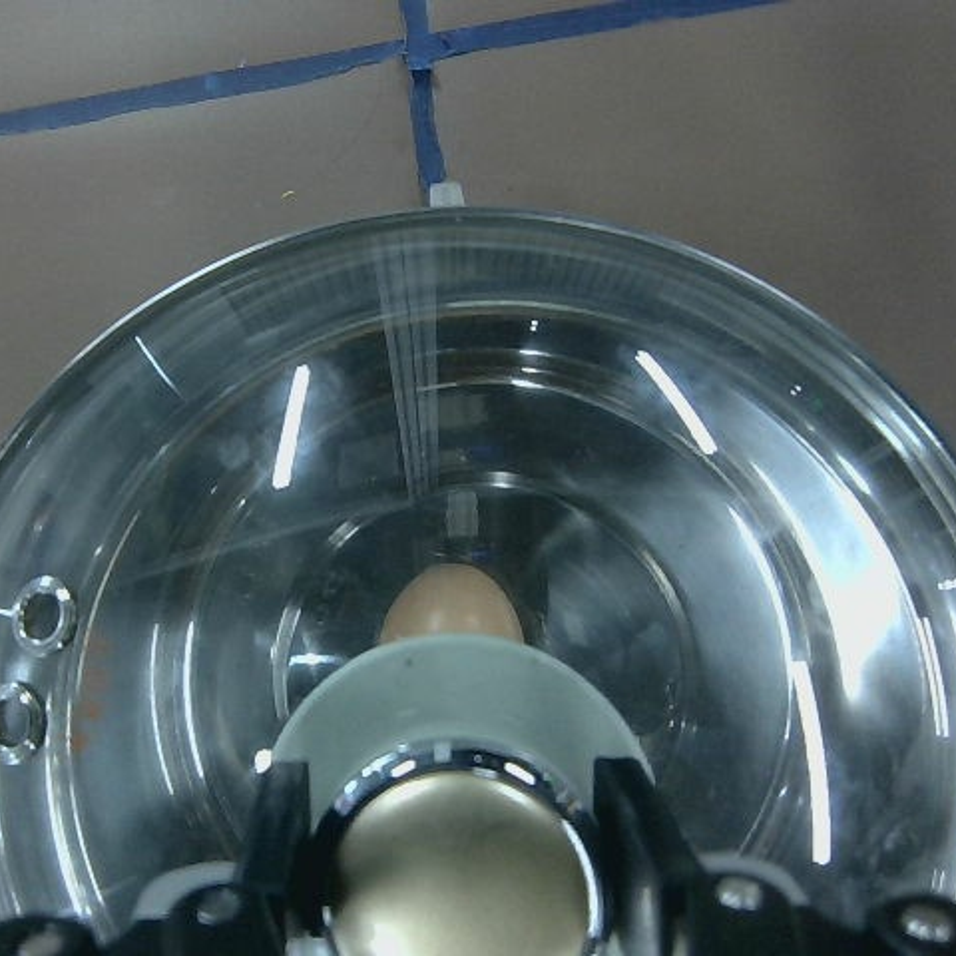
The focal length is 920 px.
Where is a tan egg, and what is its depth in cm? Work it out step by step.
Pixel: (449, 598)
Edges: (395, 603), (508, 603)
Size in the image = 508 - 395 = 113 px
Real size: about 3.2 cm
Depth = focal length * real size / size in the image = 920 * 3.2 / 113 = 26.1 cm
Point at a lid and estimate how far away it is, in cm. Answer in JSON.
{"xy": [361, 457], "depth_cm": 25.6}
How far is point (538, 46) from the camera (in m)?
0.335
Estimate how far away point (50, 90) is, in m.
0.353
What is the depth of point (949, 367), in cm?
31.8
